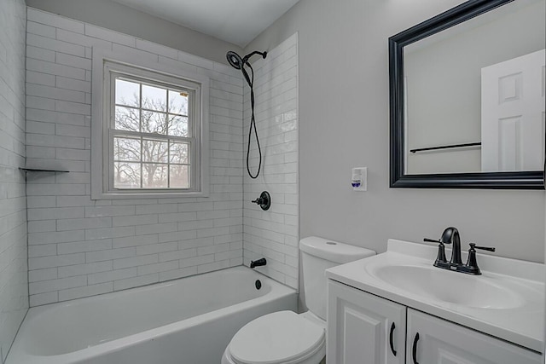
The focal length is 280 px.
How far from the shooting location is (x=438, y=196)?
1.29 metres

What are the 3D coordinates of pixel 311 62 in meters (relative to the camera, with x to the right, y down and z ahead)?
(0.28, -0.86, 2.00)

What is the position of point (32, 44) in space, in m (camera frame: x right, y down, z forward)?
(-1.59, -0.91, 1.84)

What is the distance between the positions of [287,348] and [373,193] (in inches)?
36.3

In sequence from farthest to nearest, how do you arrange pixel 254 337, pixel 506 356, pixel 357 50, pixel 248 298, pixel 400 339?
pixel 248 298
pixel 357 50
pixel 254 337
pixel 400 339
pixel 506 356

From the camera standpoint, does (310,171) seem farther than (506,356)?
Yes

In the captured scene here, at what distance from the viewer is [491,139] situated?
3.70 ft

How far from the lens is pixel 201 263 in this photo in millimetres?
2535

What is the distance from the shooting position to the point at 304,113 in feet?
6.74

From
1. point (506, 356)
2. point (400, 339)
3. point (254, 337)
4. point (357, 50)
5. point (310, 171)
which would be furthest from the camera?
point (310, 171)

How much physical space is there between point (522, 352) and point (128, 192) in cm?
237

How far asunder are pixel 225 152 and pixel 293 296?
4.72 ft

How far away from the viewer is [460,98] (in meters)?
1.22

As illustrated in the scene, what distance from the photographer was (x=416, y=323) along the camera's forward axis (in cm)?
86

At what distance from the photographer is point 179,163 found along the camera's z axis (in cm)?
250

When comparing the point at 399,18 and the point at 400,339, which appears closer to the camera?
the point at 400,339

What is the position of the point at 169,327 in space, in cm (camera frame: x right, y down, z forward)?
(-59, 83, 157)

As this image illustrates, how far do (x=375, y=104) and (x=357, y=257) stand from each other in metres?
0.86

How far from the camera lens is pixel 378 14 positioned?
5.12ft

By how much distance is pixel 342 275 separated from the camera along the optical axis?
1094 millimetres

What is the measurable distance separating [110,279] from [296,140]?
1.77 metres

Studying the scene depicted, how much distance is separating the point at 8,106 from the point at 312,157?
175 centimetres
